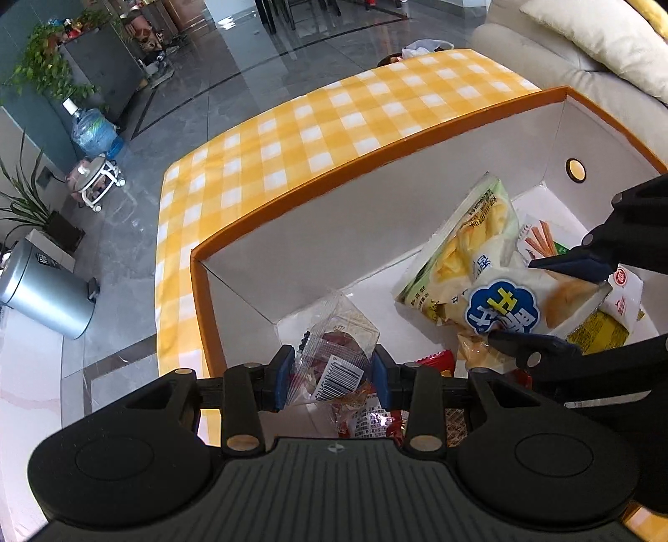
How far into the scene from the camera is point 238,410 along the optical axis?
0.07m

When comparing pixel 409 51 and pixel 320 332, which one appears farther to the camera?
pixel 409 51

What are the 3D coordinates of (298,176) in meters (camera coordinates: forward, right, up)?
(0.324, -0.041, 0.112)

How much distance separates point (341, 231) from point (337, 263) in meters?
0.03

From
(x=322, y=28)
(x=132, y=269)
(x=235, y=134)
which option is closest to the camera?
(x=235, y=134)

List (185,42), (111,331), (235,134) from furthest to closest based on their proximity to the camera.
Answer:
(185,42) → (111,331) → (235,134)

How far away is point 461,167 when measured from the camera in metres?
0.19

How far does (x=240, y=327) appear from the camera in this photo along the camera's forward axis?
0.582 feet

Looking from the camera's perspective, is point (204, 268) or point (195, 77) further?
point (195, 77)

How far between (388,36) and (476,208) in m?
1.97

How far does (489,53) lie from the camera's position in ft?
1.71

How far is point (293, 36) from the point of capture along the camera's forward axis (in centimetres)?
180.8

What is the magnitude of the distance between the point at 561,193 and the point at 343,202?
0.21 metres

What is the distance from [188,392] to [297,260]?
0.13 metres

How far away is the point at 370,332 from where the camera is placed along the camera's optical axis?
0.15 m

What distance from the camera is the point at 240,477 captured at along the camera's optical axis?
4.9 cm

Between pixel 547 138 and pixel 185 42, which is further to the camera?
pixel 185 42

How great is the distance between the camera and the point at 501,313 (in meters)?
0.14

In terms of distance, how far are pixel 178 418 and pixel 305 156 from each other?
32.7 cm

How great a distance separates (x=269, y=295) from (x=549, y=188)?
271mm

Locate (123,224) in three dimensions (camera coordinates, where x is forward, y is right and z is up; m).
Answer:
(1.114, -0.930, 0.238)

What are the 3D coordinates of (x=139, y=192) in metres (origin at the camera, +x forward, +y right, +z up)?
(1.203, -0.920, 0.406)

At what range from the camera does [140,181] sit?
125.6 centimetres
